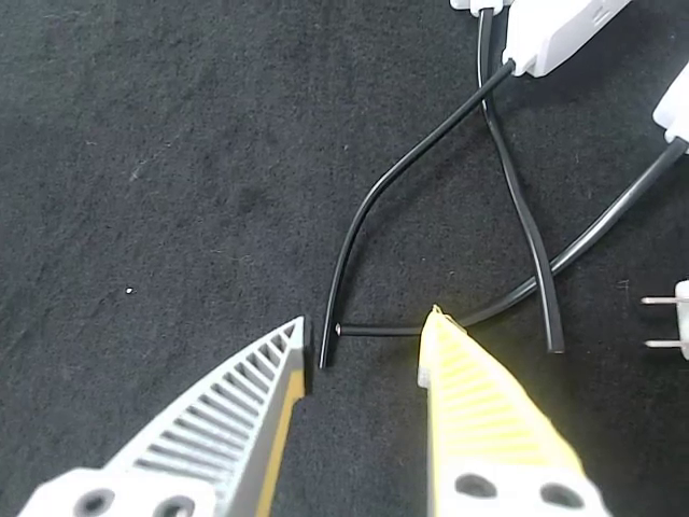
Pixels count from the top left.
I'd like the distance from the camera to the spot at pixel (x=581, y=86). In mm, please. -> 179
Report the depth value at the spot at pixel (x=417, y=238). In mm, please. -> 177
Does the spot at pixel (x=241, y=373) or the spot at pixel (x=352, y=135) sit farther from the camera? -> spot at pixel (x=352, y=135)
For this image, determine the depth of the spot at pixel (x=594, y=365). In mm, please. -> 155
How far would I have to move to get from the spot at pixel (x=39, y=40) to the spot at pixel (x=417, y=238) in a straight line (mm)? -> 211
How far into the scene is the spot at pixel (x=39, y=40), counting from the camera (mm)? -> 241
